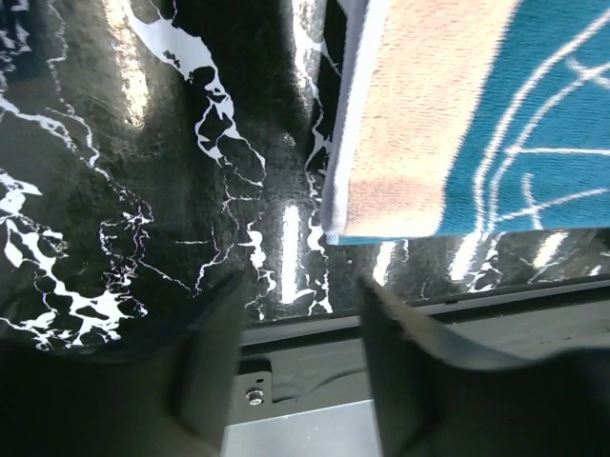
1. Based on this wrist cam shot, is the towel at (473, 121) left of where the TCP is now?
nope
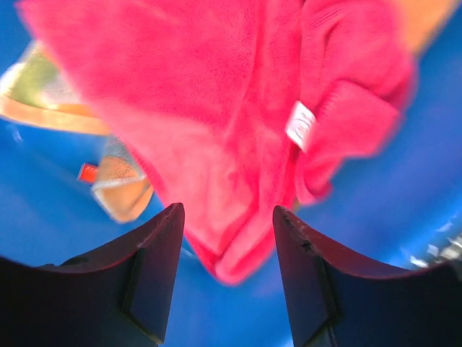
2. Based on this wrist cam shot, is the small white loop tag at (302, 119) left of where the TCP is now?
nope
